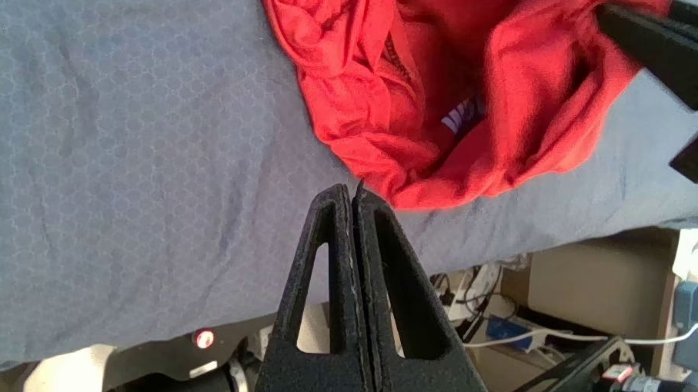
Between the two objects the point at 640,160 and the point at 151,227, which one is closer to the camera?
the point at 151,227

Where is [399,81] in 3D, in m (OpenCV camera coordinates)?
(0.032, -0.074, 0.335)

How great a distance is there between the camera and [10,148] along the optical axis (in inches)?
7.87

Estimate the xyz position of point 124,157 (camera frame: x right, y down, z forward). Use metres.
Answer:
(-0.110, -0.019, 0.235)

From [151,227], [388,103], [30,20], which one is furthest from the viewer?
[388,103]

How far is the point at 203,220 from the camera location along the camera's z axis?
0.28 metres

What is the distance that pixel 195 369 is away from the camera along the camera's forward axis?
665 mm

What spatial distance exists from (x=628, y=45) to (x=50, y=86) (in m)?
0.28

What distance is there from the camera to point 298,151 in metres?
0.32

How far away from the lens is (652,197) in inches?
30.48

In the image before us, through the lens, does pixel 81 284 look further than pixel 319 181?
No

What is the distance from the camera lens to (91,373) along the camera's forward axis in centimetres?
55.5

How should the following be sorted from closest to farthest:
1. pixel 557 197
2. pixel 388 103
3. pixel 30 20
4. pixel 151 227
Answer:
pixel 30 20 < pixel 151 227 < pixel 388 103 < pixel 557 197

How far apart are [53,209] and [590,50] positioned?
283 millimetres

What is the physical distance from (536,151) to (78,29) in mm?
242

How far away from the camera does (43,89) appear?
205mm

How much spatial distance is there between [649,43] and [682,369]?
127.5cm

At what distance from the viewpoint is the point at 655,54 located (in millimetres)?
258

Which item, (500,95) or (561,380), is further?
(561,380)

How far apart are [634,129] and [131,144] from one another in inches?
25.12

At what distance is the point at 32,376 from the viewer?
0.53m

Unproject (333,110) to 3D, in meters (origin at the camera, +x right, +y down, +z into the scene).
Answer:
(-0.010, -0.053, 0.313)

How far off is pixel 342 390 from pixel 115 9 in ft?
0.71
